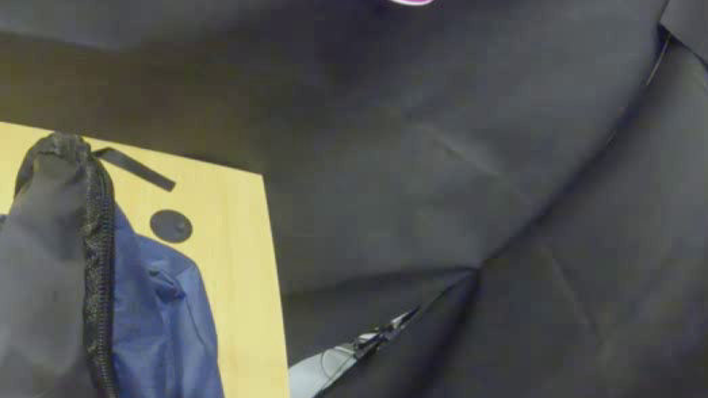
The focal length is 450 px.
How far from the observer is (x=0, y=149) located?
470 mm

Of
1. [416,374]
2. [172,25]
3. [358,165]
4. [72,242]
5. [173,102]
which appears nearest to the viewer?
[72,242]

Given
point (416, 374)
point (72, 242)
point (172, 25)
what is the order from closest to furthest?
point (72, 242) → point (172, 25) → point (416, 374)

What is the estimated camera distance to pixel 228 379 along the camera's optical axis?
1.400 ft

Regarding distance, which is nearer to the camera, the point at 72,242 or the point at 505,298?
the point at 72,242

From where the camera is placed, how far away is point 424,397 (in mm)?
803

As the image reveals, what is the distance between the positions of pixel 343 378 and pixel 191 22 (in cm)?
93.6

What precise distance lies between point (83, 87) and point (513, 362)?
2.623ft

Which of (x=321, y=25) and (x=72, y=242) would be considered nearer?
(x=72, y=242)

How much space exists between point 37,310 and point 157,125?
509 millimetres

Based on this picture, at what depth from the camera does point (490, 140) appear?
0.642 m

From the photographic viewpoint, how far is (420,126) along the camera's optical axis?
625mm

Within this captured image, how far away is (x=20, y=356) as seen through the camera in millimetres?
114

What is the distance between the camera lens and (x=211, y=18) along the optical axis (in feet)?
1.519

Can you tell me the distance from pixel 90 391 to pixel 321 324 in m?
0.899

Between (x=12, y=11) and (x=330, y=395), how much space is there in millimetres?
1110

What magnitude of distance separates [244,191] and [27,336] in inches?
21.92

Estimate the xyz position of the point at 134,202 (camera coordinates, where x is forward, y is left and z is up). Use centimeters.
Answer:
(53.4, 28.3, 0.0)

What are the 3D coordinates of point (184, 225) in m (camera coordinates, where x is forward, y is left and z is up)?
(0.553, 0.219, -0.037)

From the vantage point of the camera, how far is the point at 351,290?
88.7 cm

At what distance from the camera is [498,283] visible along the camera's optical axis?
30.35 inches

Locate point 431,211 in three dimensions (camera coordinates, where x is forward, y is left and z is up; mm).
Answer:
(737, -129, -19)

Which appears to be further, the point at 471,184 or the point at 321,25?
the point at 471,184
